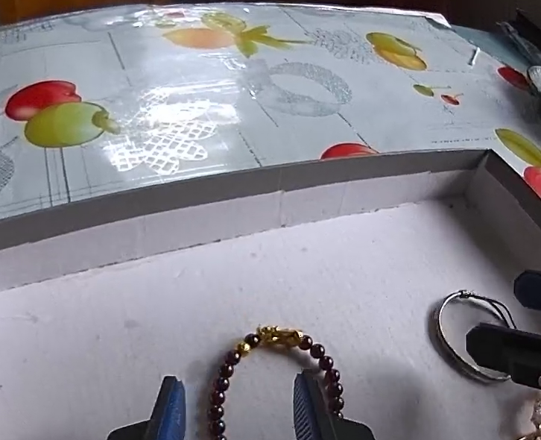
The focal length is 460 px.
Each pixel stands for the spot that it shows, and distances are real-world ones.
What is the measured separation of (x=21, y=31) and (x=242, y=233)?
0.322 metres

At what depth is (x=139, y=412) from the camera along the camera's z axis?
0.146 m

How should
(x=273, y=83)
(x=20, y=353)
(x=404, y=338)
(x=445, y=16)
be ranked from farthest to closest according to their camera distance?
(x=445, y=16), (x=273, y=83), (x=404, y=338), (x=20, y=353)

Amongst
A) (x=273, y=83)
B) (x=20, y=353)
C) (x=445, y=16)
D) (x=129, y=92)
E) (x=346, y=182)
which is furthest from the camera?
(x=445, y=16)

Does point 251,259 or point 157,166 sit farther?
point 157,166

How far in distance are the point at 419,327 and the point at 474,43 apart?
1.610ft

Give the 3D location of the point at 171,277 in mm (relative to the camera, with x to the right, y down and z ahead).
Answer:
(-42, 24, 190)

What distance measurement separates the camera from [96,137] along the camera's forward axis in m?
0.257

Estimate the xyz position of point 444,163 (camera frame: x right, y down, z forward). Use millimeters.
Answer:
(96, -33, 241)

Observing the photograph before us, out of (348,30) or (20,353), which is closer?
(20,353)

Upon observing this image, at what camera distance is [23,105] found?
274mm

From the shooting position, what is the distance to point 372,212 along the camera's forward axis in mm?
242

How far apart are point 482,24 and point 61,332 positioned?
126.9 cm

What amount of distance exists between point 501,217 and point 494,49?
0.419m

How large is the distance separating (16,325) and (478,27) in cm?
127.8

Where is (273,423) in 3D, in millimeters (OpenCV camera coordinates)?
(2, 72, 153)

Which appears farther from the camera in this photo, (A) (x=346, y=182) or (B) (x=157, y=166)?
(B) (x=157, y=166)

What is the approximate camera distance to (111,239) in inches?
7.10

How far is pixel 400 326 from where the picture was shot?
0.194 metres

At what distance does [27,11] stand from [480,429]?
1.065m

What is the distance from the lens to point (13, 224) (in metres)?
0.154

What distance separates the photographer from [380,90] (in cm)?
36.4

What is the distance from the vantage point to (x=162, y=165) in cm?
24.7
